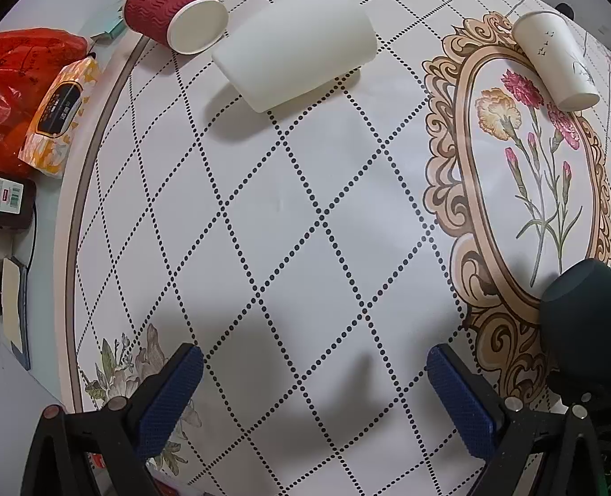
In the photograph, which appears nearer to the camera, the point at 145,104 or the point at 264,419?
the point at 264,419

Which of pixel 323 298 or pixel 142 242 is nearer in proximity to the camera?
pixel 323 298

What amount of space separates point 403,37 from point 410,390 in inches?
17.56

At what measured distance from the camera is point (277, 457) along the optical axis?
0.826ft

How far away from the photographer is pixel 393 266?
0.848 ft

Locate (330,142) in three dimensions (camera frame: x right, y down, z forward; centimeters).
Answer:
(2.6, -11.3, 27.9)

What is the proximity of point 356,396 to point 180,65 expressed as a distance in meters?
0.506

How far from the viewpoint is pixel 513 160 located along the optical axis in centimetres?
24.7

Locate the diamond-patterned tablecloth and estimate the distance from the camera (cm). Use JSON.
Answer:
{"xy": [289, 229], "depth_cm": 27.6}

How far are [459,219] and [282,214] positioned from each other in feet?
0.604

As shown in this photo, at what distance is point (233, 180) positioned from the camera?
11.41 inches

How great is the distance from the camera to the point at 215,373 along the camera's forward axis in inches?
10.72

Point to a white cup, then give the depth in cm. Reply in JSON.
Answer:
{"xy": [298, 44], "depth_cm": 19.8}

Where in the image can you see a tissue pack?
(59, 113)

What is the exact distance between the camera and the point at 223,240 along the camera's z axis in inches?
11.21

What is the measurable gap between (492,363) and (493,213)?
0.546 feet

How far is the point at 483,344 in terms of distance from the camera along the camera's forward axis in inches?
9.27

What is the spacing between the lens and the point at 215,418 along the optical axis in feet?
0.874

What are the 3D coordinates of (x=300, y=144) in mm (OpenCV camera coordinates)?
(-6, -112, 283)

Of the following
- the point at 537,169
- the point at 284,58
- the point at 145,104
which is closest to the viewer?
the point at 284,58

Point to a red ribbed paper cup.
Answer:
(173, 13)

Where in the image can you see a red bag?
(3, 82)
